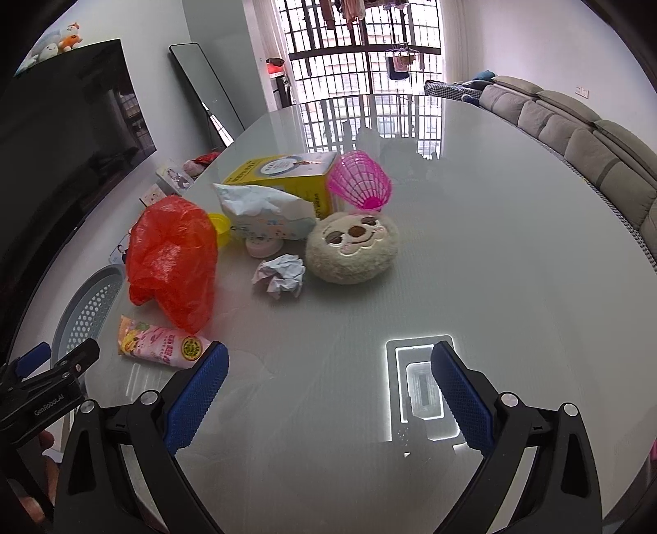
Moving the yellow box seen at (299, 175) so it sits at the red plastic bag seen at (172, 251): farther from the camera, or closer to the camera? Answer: closer
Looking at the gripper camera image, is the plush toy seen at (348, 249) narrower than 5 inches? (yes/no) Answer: yes
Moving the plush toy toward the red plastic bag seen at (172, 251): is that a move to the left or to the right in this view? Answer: left
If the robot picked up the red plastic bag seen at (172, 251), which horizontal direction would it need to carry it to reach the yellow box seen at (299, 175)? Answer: right
